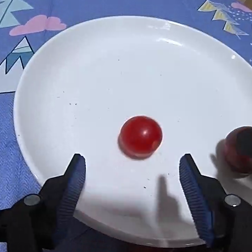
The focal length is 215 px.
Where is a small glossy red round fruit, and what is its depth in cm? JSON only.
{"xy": [140, 136], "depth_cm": 15.0}
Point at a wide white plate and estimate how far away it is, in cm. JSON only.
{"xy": [100, 72], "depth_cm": 22.7}
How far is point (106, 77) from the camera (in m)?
0.224
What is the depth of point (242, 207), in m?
0.068
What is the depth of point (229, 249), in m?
0.049
